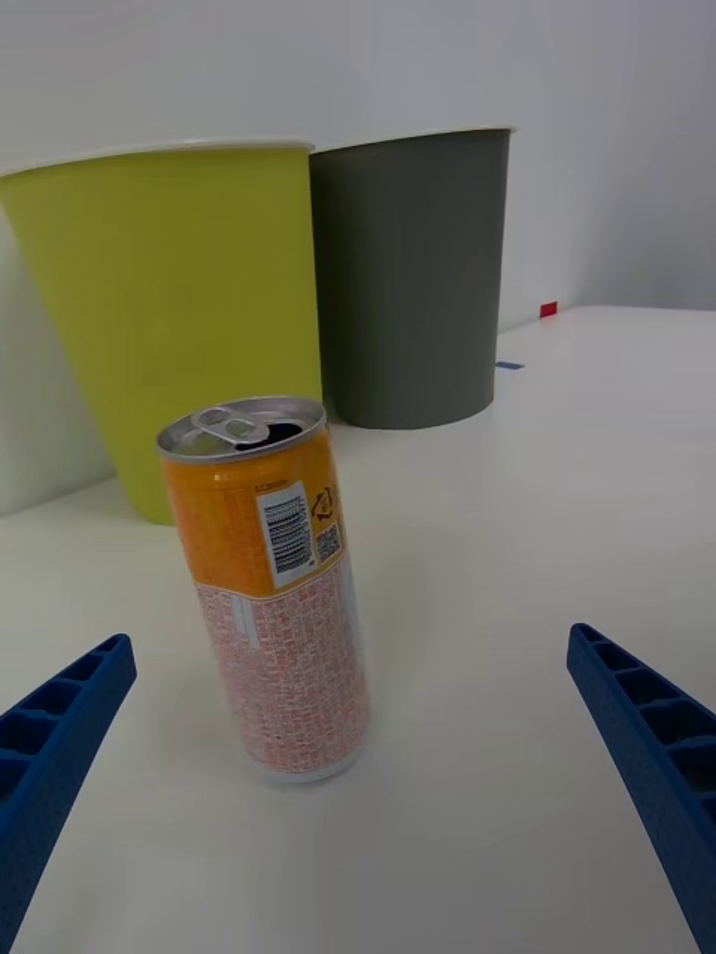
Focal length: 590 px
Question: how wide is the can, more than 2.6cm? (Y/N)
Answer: Y.

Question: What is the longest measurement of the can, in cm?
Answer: I'd say 13.7cm.

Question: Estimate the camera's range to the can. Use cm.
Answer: 17.5cm, roughly.

